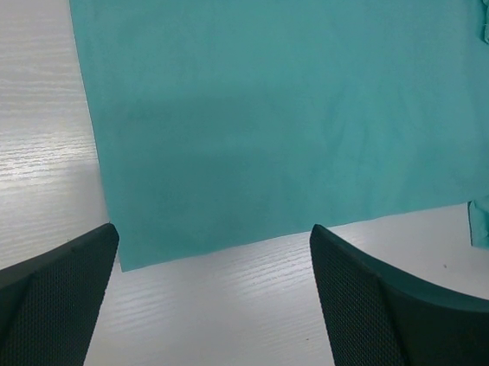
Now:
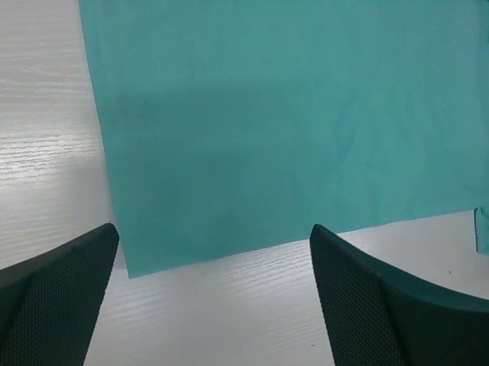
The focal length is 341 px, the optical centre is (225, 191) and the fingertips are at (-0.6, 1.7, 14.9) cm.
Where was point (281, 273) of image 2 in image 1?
[274, 268]
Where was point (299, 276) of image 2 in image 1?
[291, 270]
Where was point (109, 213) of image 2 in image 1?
[102, 206]
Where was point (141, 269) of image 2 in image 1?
[135, 262]
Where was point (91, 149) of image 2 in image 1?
[84, 145]
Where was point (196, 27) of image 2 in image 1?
[185, 27]
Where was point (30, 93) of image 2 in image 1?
[24, 91]
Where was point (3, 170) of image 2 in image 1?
out of view
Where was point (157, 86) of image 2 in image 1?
[147, 86]
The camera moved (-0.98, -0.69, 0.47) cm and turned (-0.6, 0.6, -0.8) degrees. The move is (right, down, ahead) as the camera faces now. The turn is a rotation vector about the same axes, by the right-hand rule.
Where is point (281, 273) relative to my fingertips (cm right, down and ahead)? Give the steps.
Match in image 1: (274, 268)
Lens distortion: small
Corrected for the turn = (274, 268) rotated by (0.6, -0.6, 0.8) degrees = (269, 265)
Shift in x = 269 - 281 = -12 px
Pixels from centre = 269 - 225 = 44 px
Depth = (focal length × move right - pixels from centre × move ahead) / shift = (341 × (-0.98) - 44 × 0.47) / (-12) = (-334.18 - 20.68) / (-12) = -354.86 / (-12) = 29.6 cm
Right of the camera = (x - centre x) × depth / focal length = (281 - 225) × 29.6 / 341 = 4.9 cm
Down from the camera = (y - centre y) × depth / focal length = (273 - 191) × 29.6 / 341 = 7.1 cm
Offset = (right, down, depth) - fingertips = (4.9, 7.1, 29.6) - (-0.6, 1.7, 14.9) = (5.5, 5.4, 14.7) cm
Would the fingertips close on that exact spot? no
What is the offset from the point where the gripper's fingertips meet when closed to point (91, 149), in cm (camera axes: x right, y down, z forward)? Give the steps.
Match in image 1: (84, 145)
Lens distortion: small
Corrected for the turn = (84, 145) rotated by (0.6, -0.6, 0.8) degrees = (80, 139)
Shift in x = 80 - 91 = -11 px
Pixels from centre = 80 - 225 = -145 px
Depth = (focal length × move right - pixels from centre × move ahead) / shift = (341 × (-0.98) - (-145) × 0.47) / (-11) = (-334.18 - (-68.15)) / (-11) = -266.03 / (-11) = 24.2 cm
Right of the camera = (x - centre x) × depth / focal length = (91 - 225) × 24.2 / 341 = -9.5 cm
Down from the camera = (y - centre y) × depth / focal length = (149 - 191) × 24.2 / 341 = -3.0 cm
Offset = (right, down, depth) - fingertips = (-9.5, -3.0, 24.2) - (-0.6, 1.7, 14.9) = (-8.9, -4.7, 9.3) cm
Would the fingertips close on that exact spot? no
